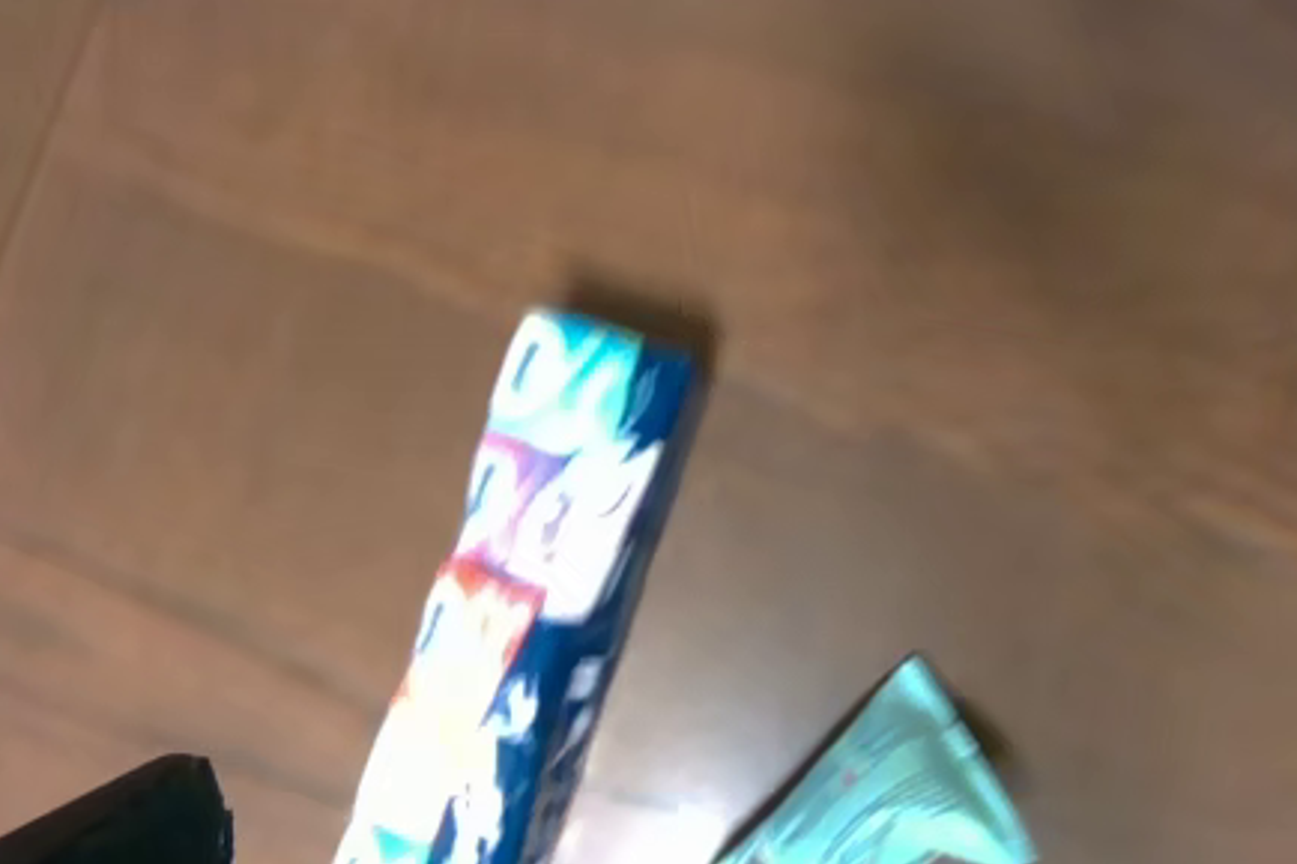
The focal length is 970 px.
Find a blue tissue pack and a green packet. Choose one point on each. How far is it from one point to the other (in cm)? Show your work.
Blue tissue pack: pixel (482, 742), depth ≈ 37.3 cm
Green packet: pixel (895, 802), depth ≈ 36.2 cm
Offset in the image plane ≈ 15.8 cm
Depth offset = 37.3 - 36.2 = 1.1 cm
Total distance = √(offset in the image plane² + depth offset²) = √(15.8² + 1.1²) = 15.8 cm
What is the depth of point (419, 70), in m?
0.48
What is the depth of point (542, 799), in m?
0.39
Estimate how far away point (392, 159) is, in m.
0.47
